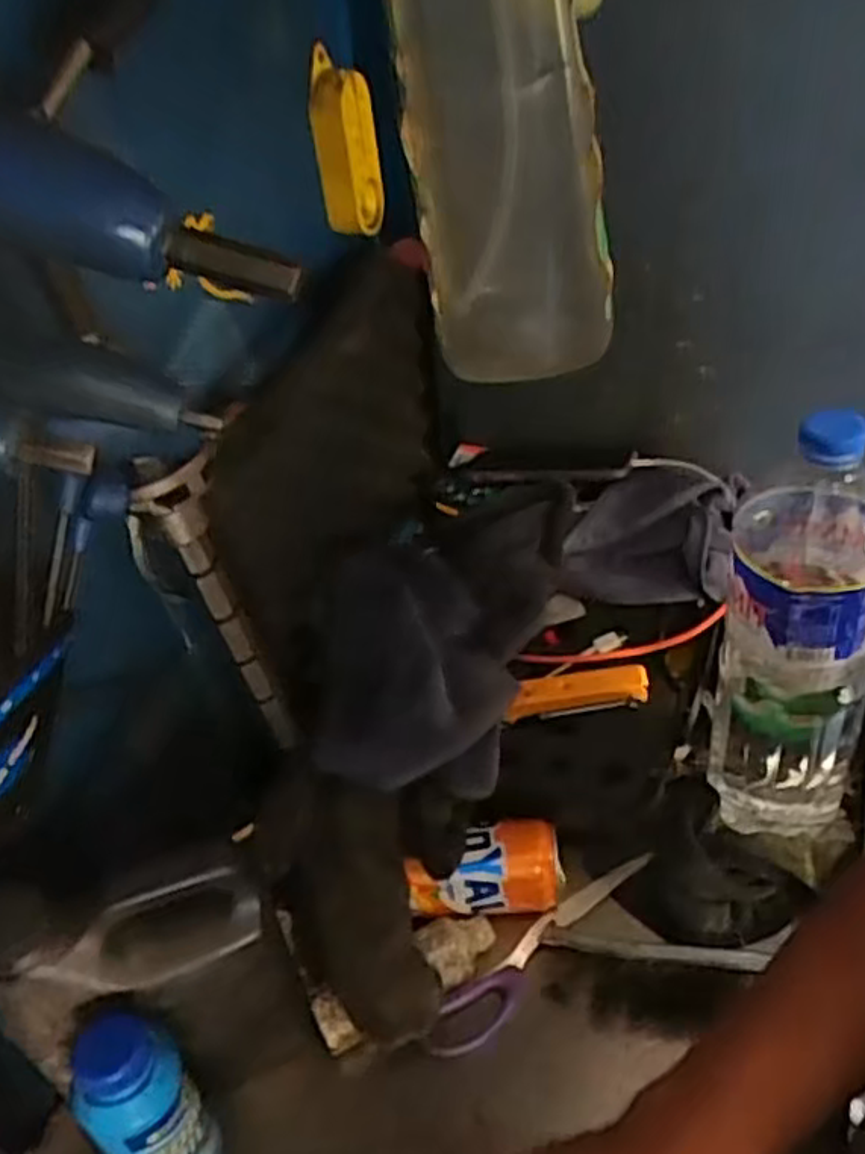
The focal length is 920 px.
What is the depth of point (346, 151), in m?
0.638
